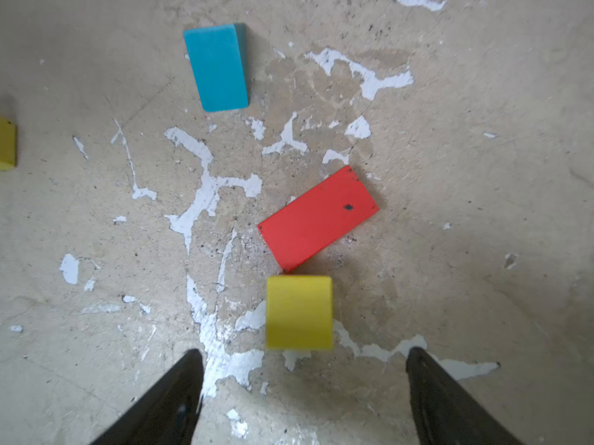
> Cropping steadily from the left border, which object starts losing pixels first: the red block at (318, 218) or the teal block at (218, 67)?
the teal block
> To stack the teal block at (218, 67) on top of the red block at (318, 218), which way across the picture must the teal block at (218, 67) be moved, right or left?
right
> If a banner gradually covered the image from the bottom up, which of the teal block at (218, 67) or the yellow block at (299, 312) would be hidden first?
the yellow block
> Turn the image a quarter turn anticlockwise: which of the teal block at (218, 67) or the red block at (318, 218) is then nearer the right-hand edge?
the red block
